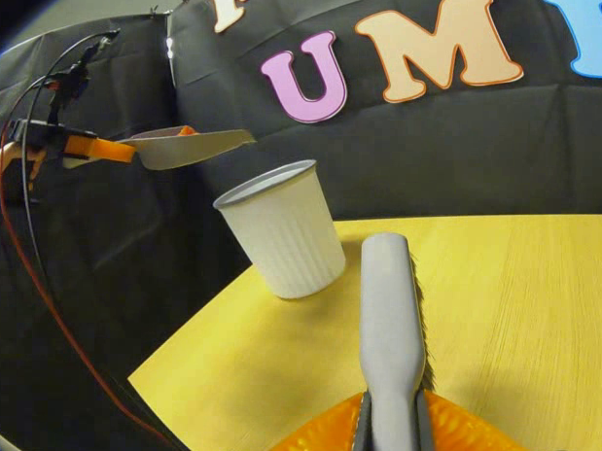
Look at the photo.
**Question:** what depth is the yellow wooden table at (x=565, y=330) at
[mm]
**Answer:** Roughly 313 millimeters

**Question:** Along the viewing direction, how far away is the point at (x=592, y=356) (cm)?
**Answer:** Roughly 24.5 centimeters

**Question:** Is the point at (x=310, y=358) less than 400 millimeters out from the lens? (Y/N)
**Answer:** N

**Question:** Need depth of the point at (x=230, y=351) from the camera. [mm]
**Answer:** Roughly 613 millimeters

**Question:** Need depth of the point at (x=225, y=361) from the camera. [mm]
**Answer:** Roughly 585 millimeters

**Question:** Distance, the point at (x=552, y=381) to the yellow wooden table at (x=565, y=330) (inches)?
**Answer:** Roughly 4.4 inches

